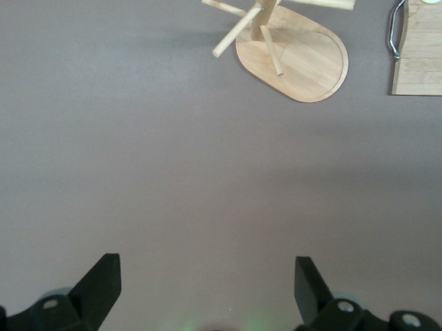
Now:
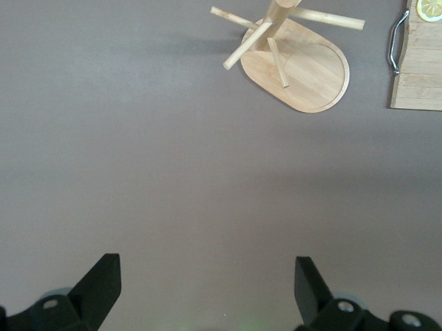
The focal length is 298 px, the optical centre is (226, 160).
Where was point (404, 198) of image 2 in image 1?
[409, 187]
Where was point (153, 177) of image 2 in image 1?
[153, 172]
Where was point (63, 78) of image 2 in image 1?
[62, 76]
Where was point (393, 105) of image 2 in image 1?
[394, 91]
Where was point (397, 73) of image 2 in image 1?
[398, 59]
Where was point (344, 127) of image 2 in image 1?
[344, 116]
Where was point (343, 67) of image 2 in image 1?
[341, 54]
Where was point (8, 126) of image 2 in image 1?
[10, 126]
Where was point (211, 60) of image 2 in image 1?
[207, 53]
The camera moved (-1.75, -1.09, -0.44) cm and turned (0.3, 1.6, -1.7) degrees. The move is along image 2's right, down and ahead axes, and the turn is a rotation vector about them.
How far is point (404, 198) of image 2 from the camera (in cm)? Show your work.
In image 1: (409, 187)
Lens distortion: small
Corrected for the turn = (409, 187) rotated by (-0.3, -1.6, 1.7) degrees = (397, 193)
Parallax in x = 397 - 404 = -7 px, too small to triangulate
Depth ≈ 62.0 cm
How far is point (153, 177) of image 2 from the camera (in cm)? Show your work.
In image 1: (153, 172)
Lens distortion: small
Corrected for the turn = (153, 172) rotated by (-0.3, -1.6, 1.7) degrees = (144, 171)
Parallax in x = 144 - 153 = -9 px, too small to triangulate
Depth ≈ 61.9 cm
